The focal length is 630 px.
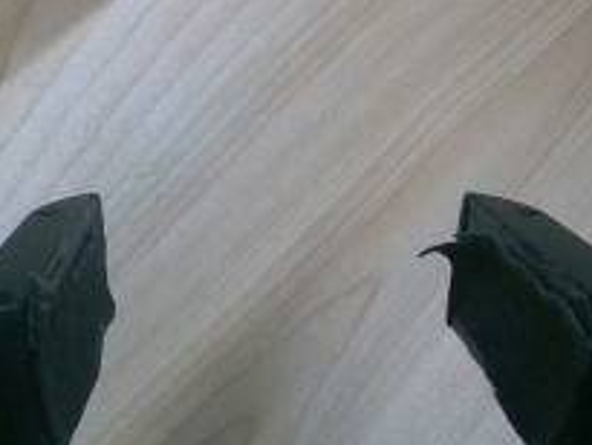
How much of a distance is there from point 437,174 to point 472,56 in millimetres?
43

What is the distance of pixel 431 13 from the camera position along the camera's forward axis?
7.99 inches

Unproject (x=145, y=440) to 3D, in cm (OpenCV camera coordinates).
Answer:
(-3.6, 5.1, 14.3)

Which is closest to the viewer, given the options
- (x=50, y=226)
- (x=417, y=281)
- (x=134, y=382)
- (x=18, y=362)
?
(x=18, y=362)

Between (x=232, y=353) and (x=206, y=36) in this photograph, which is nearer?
(x=232, y=353)

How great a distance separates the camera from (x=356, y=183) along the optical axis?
17.7 centimetres

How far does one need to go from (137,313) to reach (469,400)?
0.282ft

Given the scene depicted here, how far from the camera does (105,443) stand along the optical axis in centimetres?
14.1

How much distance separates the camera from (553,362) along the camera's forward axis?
0.08 m

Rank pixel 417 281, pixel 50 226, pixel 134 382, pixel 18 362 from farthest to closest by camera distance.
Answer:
1. pixel 417 281
2. pixel 134 382
3. pixel 50 226
4. pixel 18 362

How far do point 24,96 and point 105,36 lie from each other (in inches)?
1.18

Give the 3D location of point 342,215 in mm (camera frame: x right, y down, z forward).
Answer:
(12, -2, 173)

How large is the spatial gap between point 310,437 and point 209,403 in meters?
0.03

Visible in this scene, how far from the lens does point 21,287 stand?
0.07 metres

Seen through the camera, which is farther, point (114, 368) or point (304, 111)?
point (304, 111)

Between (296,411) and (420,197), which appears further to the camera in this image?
(420,197)

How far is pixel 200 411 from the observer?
0.15 metres

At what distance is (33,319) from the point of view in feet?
0.24

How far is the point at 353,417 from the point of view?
6.04 inches

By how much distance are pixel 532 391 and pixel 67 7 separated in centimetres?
16.2

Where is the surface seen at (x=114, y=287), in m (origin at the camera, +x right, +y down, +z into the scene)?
(-0.046, 0.016, 0.155)

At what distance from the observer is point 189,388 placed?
14.9 centimetres

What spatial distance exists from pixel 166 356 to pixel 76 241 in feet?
0.22
